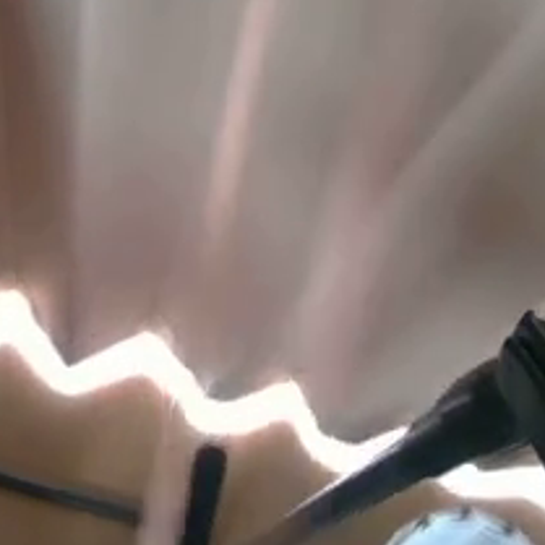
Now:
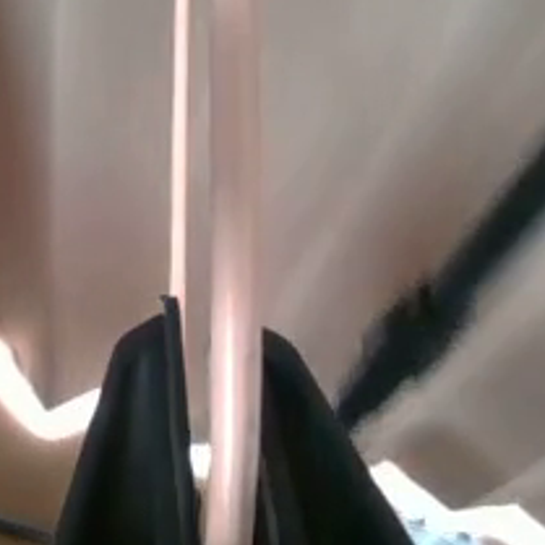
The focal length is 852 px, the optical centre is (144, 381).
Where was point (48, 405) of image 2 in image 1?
[68, 360]
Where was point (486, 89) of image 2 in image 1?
out of view
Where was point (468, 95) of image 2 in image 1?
out of view
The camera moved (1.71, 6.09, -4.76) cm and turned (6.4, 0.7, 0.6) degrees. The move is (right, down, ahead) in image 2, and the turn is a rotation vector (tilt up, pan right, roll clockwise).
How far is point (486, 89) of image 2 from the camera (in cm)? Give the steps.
Match in image 1: out of view, so can't triangulate
Depth ≈ 52.2 cm
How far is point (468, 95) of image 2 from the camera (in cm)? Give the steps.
Match in image 1: out of view, so can't triangulate
Depth ≈ 52.5 cm
